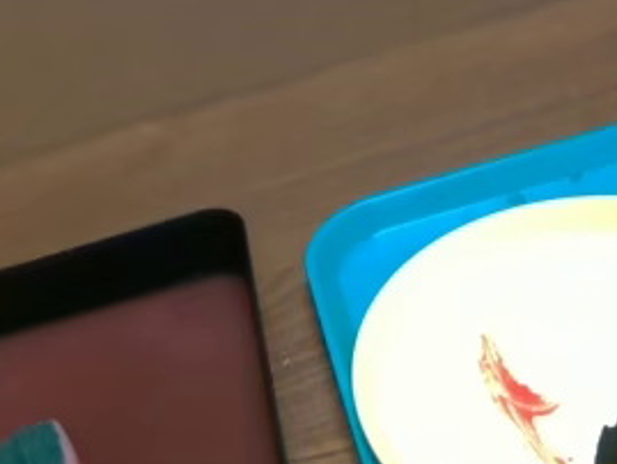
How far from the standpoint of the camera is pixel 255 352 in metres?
0.353

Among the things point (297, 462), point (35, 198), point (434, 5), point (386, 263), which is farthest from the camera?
point (434, 5)

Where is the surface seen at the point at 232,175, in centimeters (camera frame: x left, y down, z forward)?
(5.2, -3.8, 49.9)

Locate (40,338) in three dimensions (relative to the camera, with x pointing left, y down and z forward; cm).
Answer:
(14.5, 5.7, 39.5)

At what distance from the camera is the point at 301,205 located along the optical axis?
45.0cm

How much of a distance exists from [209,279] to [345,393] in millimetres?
127

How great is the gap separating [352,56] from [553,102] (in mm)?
187

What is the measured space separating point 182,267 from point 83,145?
243 mm

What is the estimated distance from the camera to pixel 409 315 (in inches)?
13.23

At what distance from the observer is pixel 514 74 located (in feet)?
1.703

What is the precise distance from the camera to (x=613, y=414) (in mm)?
284

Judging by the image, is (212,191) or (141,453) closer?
(141,453)

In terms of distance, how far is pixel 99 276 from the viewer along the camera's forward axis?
1.300ft

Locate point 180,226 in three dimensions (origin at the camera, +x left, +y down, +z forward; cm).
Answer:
(6.8, -0.3, 38.7)

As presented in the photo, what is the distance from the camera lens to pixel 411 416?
0.991 ft

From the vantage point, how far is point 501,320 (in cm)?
33.3

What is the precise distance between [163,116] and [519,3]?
303 millimetres

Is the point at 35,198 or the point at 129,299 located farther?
the point at 35,198

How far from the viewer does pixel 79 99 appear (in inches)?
23.17

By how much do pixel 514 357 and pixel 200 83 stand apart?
0.373 metres

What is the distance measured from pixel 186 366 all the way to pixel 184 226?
0.243 ft

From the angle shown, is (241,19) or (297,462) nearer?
(297,462)

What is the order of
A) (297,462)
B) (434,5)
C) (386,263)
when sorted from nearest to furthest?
(297,462) < (386,263) < (434,5)
